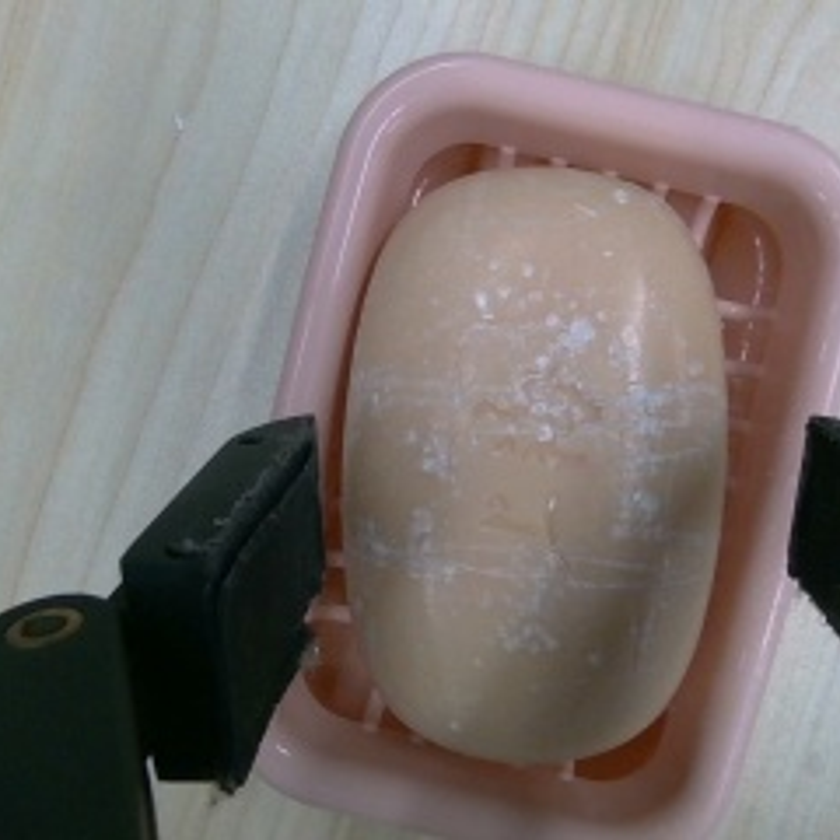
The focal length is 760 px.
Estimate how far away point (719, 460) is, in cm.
11.1
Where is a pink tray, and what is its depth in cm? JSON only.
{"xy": [470, 113], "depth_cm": 11.9}
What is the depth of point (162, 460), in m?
0.153
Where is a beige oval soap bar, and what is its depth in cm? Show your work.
Location: (537, 414)
Edge pixels: (533, 169), (533, 761)
Span in pixels = 761 - 169 = 592 px
True span ≈ 8.8 cm
Depth = focal length * true span / span in pixels = 760 * 8.8 / 592 = 11.3 cm
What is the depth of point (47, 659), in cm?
6.1
